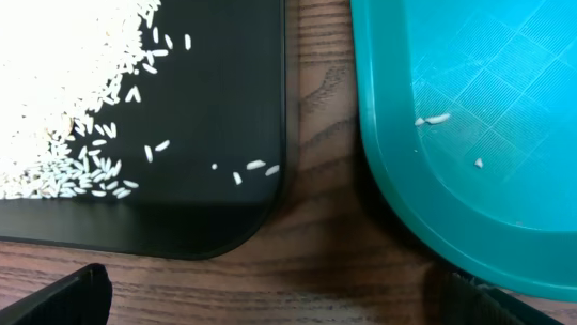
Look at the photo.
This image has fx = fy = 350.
| nearest pick (the spot at pixel 143,5, the spot at pixel 471,9) | spot at pixel 471,9 |
| the spot at pixel 1,153 ↔ the spot at pixel 471,9 distance (centimeters) | 20 |
| depth reading for the spot at pixel 1,153 (centimeters) | 16 |
| distance camera to the spot at pixel 342,84 (centimeters) | 12 |
| depth to the spot at pixel 106,94 (centimeters) | 14 |
| Euclidean distance the spot at pixel 354,188 to the spot at pixel 342,84 (centimeters) | 3 |
